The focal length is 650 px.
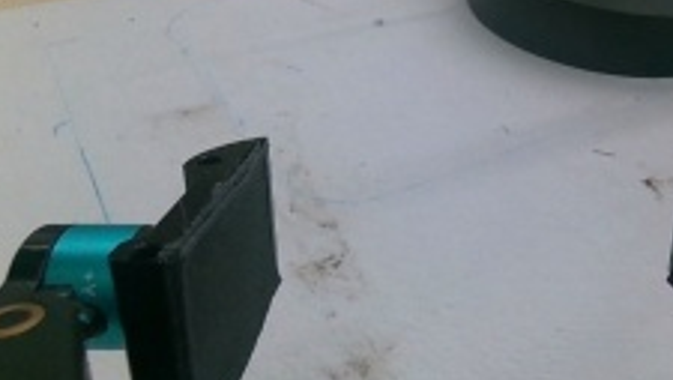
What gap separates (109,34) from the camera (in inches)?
12.50

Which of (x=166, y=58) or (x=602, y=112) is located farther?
(x=166, y=58)

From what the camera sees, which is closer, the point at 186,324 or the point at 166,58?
the point at 186,324

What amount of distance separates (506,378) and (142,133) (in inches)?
6.45

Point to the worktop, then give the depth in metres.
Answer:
(504,210), 0.215 metres

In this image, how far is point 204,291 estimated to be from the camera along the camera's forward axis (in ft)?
0.271

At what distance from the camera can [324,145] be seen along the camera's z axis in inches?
9.68

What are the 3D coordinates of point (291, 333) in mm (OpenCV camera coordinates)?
(-12, 39, 182)

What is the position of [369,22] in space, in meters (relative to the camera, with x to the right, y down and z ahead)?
(0.017, -0.083, 0.321)

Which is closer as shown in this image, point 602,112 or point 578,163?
point 578,163

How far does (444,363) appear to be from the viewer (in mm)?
172

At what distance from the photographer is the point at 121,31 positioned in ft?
1.052

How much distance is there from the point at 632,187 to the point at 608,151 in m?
0.021

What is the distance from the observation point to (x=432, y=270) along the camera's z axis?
0.643 feet

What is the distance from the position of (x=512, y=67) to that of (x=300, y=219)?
13.2 cm

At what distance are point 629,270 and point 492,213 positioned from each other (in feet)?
0.155

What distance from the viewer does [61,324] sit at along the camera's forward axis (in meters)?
0.071

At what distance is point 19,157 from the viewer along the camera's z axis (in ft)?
0.813
